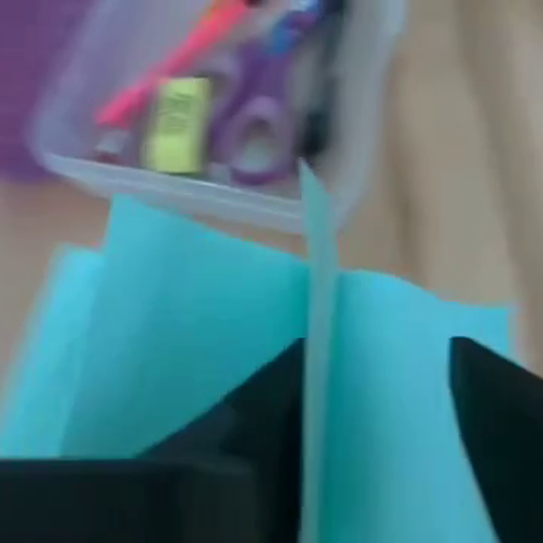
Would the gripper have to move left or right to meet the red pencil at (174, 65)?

left

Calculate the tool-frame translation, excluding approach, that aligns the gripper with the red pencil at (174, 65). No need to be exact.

left by 9 cm and up by 7 cm

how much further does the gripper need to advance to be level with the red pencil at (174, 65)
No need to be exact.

16 cm

